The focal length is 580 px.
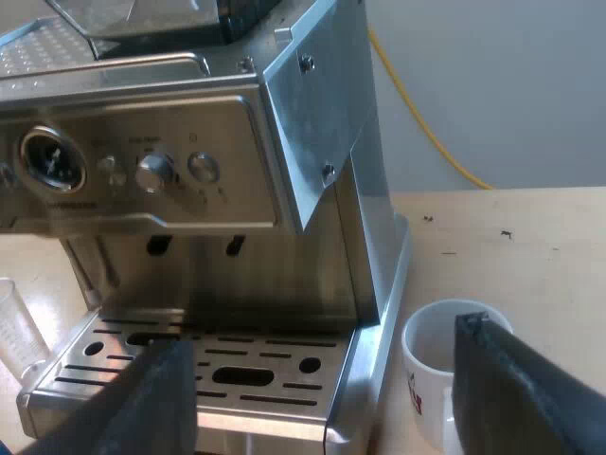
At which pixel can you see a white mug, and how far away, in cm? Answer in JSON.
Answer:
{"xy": [421, 374], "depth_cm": 42.6}

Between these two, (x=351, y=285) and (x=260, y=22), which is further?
(x=351, y=285)

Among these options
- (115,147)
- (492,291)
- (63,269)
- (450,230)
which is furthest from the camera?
(63,269)

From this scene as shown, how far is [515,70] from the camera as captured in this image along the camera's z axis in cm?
125.3

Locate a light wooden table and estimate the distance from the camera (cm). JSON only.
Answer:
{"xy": [530, 236], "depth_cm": 68.5}

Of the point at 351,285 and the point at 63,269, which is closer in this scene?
the point at 351,285

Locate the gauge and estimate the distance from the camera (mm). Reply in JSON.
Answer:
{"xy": [53, 160], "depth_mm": 373}

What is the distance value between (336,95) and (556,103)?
1.019 m

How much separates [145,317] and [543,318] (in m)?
0.398

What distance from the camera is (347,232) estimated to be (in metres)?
0.483

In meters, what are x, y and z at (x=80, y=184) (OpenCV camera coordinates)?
(-0.149, -0.035, 0.376)

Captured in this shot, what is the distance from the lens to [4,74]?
0.428 meters

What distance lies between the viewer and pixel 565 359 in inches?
20.65

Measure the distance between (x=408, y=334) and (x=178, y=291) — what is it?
23.9 cm

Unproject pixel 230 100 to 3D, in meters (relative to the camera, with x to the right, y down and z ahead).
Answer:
(-0.043, -0.073, 0.307)

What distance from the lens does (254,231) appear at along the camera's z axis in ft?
1.171

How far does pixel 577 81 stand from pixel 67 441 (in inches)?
52.95

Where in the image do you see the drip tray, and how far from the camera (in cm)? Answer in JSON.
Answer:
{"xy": [284, 346], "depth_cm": 52.0}

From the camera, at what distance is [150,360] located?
10.0 centimetres

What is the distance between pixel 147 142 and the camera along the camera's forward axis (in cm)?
34.2

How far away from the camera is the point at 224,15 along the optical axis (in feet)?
1.161
